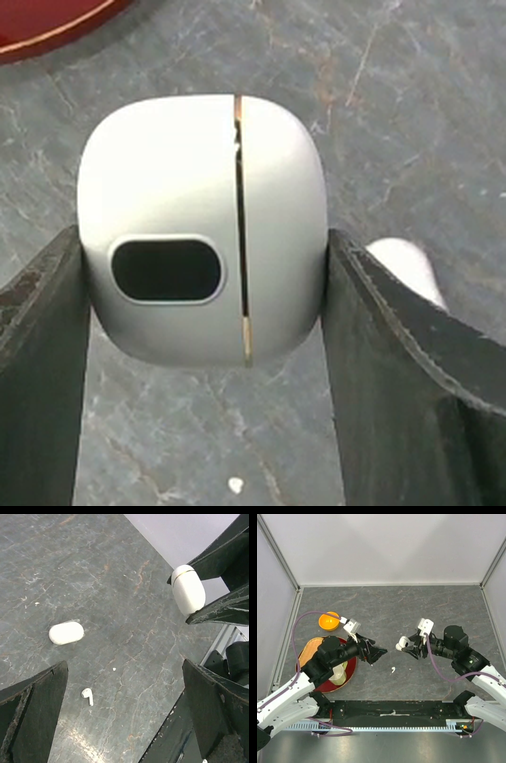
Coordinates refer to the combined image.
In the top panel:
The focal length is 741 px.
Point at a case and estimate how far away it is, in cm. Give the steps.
Location: (200, 229)
Opposite edges: (203, 95), (203, 366)
Span in pixels = 366 - 95 = 271 px
Actual span ≈ 4.9 cm
Distance = focal length × actual span / span in pixels = 741 × 4.9 / 271 = 13.4 cm
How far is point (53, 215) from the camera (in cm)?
41.2
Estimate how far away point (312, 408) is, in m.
0.365
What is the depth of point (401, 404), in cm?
8.4
